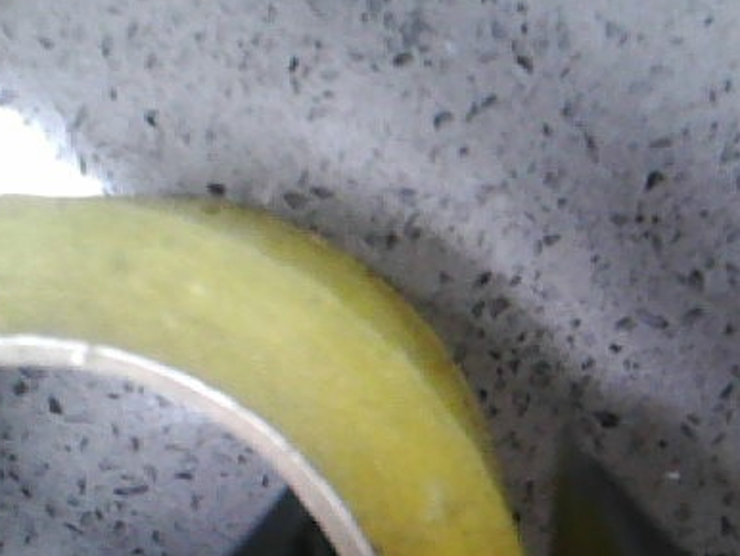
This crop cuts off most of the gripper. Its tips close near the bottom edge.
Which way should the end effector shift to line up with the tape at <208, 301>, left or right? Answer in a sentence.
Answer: In this image, the tape at <208, 301> sits on the gripper's left.
